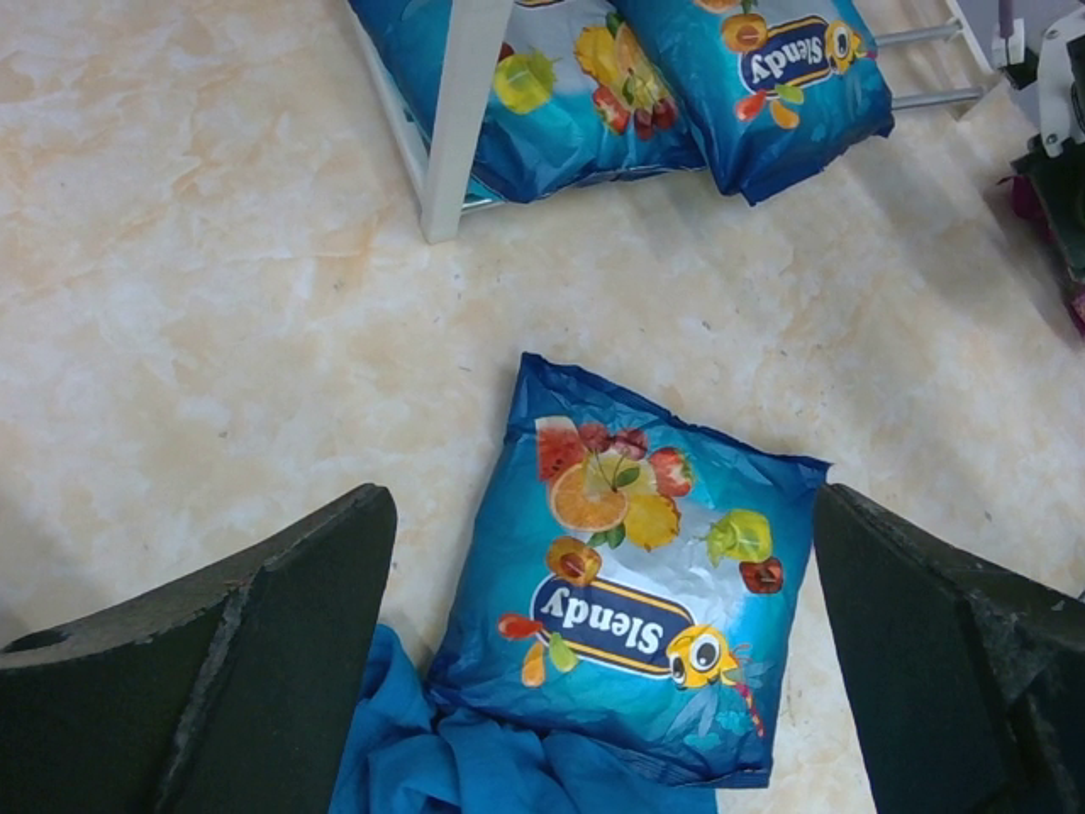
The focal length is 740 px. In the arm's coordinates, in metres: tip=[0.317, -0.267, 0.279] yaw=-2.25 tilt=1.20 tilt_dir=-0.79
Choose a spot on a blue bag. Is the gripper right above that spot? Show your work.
Blue bag: at (617, 643)
Spot straight below the gripper: (474, 585)
Offset right in the picture ≈ 0.069 m
Offset up in the picture ≈ -0.027 m
Picture right, in the arm's axes = (cos(yaw), sin(yaw)) = (cos(-2.25), sin(-2.25)) = (-0.628, -0.778)
Picture up, in the arm's axes = (-sin(yaw), cos(yaw)) = (0.778, -0.628)
Move = offset right × picture right + offset up × picture up = 0.069 × (-0.628, -0.778) + (-0.027) × (0.778, -0.628) = (-0.064, -0.037) m
Goal = tip + move = (0.317, -0.267) + (-0.064, -0.037) = (0.253, -0.304) m
Length of the move = √((-0.064)² + (-0.037)²) = 0.074 m
Lined up (within 0.02 m)? 0.074 ≥ 0.02, so no
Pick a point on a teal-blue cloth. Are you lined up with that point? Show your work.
Teal-blue cloth: at (428, 762)
Spot straight below the gripper: (474, 585)
Offset right in the picture ≈ -0.018 m
Offset up in the picture ≈ -0.076 m
Picture right, in the arm's axes = (cos(yaw), sin(yaw)) = (cos(-2.25), sin(-2.25)) = (-0.628, -0.778)
Picture up, in the arm's axes = (-sin(yaw), cos(yaw)) = (0.778, -0.628)
Move = offset right × picture right + offset up × picture up = -0.018 × (-0.628, -0.778) + (-0.076) × (0.778, -0.628) = (-0.048, 0.062) m
Goal = tip + move = (0.317, -0.267) + (-0.048, 0.062) = (0.269, -0.205) m
Length of the move = √((-0.048)² + 0.062²) = 0.078 m
Lined up (within 0.02 m)? 0.078 ≥ 0.02, so no
